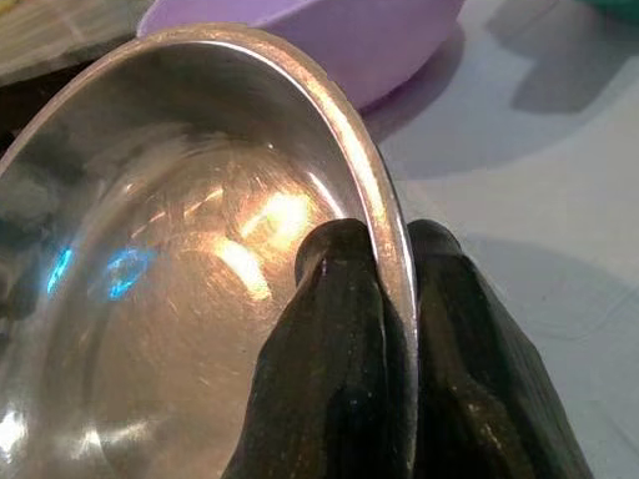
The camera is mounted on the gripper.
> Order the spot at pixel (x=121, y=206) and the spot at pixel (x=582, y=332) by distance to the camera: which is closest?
the spot at pixel (x=582, y=332)
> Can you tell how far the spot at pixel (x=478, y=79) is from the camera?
19.7 centimetres
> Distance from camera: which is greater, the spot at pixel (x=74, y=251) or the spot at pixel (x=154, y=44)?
the spot at pixel (x=74, y=251)
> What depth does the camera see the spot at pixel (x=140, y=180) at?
16.2 centimetres
